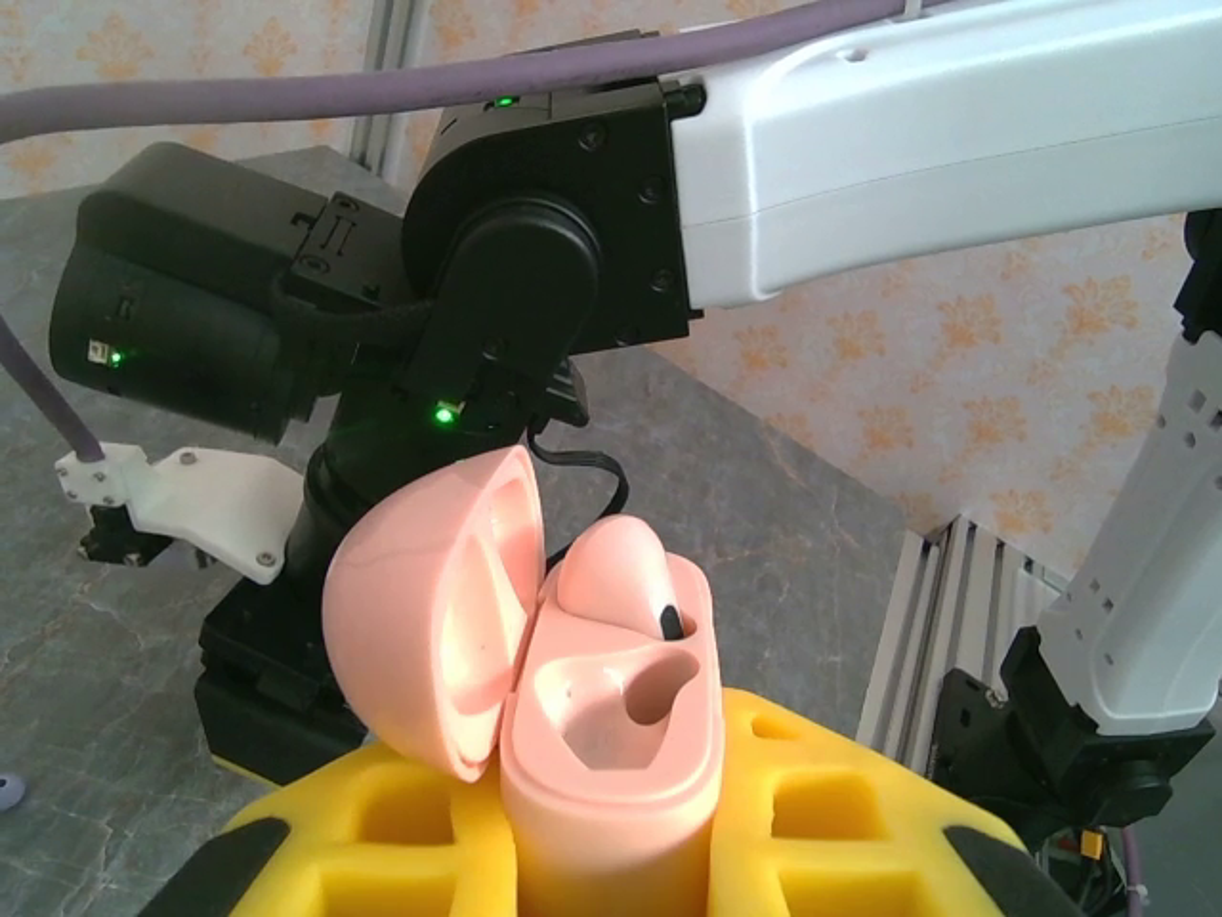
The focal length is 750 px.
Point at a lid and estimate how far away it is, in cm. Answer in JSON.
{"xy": [430, 597], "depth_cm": 6.8}
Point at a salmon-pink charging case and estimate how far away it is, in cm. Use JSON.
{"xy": [461, 654], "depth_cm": 7.0}
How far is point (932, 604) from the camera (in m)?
0.619
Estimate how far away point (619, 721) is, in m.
0.076
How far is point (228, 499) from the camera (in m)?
0.266
